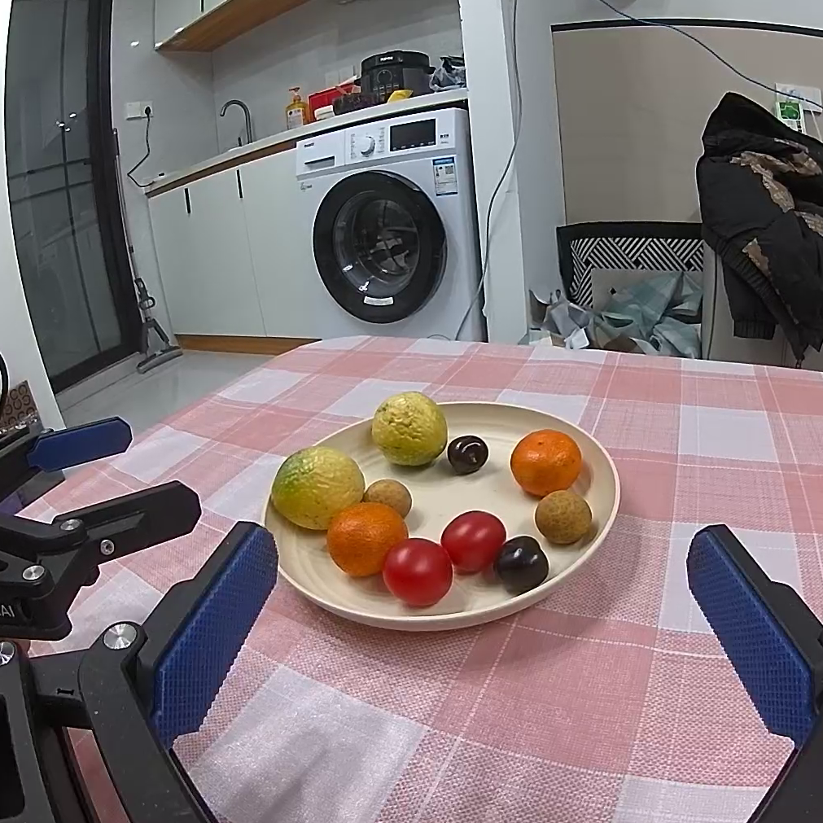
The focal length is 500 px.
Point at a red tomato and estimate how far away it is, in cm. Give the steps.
Pixel: (474, 536)
Endpoints: (460, 515), (489, 564)
Apparent span = √((489 - 460)² + (564 - 515)²) = 57 px
Physical span ≈ 2.7 cm
Depth = focal length × physical span / apparent span = 500 × 2.7 / 57 = 23.7 cm
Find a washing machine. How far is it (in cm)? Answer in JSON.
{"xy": [384, 190], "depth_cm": 134.8}
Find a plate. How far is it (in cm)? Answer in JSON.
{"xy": [443, 496], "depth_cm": 29.5}
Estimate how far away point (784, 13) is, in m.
1.108
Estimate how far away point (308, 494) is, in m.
0.247
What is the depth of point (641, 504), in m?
0.274
